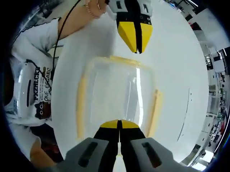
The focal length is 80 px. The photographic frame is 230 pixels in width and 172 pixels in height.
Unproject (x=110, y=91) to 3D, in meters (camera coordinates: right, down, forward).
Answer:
(-0.023, 0.012, 0.201)

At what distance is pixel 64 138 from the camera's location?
6.43 inches

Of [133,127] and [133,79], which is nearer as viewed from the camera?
[133,127]

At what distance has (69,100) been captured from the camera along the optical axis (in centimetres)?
18.0

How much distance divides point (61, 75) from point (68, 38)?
5.47 inches

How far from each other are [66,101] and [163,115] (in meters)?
0.323

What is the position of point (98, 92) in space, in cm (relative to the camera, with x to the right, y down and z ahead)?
(-5.4, 1.5, 19.6)

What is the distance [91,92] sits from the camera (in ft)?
0.632

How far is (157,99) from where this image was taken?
0.738 ft

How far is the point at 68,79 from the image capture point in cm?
18.3

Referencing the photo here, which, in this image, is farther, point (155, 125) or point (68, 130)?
point (155, 125)

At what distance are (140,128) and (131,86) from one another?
0.460ft

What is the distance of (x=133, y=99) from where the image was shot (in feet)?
0.692

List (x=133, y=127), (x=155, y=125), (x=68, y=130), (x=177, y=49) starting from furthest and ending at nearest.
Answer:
(x=177, y=49)
(x=155, y=125)
(x=68, y=130)
(x=133, y=127)

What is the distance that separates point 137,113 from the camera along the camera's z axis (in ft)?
0.691

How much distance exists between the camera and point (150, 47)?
234 mm

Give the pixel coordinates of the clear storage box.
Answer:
[116, 96]

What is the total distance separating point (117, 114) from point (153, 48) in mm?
262
